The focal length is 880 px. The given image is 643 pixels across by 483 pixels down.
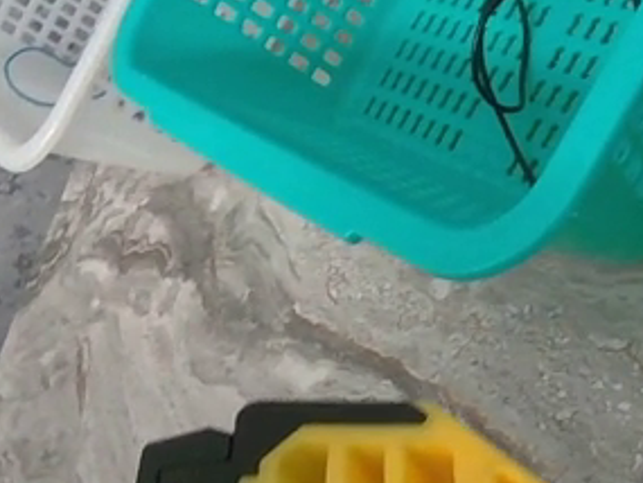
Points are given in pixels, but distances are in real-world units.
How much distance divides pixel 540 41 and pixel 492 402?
0.496ft

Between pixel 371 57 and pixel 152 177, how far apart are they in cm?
17.9

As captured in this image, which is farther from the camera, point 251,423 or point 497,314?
point 497,314

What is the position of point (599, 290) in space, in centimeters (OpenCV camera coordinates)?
(9.9, 1.7, 31.0)

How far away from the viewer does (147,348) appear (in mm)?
494

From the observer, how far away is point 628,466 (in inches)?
10.89

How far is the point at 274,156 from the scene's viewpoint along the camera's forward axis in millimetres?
289

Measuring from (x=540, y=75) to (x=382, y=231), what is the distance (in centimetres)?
15.2

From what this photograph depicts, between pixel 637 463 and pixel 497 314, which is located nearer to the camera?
pixel 637 463

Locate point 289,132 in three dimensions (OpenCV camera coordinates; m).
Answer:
(-0.012, -0.042, 0.353)

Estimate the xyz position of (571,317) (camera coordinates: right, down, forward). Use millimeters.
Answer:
(91, 27, 313)

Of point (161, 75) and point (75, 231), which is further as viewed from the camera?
point (75, 231)

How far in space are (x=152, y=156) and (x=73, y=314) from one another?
0.14m

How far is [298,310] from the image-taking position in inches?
16.45

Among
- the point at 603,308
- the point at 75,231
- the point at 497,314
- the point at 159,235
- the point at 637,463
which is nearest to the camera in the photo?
the point at 637,463

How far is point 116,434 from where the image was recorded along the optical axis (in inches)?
19.09

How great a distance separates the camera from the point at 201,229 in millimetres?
498

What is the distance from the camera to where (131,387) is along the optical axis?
49.1 centimetres

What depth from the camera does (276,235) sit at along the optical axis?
1.476 feet

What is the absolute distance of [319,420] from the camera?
0.18 metres

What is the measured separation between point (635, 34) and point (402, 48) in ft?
0.75

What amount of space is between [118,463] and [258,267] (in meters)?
0.13

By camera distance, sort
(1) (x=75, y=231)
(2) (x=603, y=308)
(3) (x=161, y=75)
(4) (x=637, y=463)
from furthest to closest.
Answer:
(1) (x=75, y=231) > (3) (x=161, y=75) > (2) (x=603, y=308) > (4) (x=637, y=463)
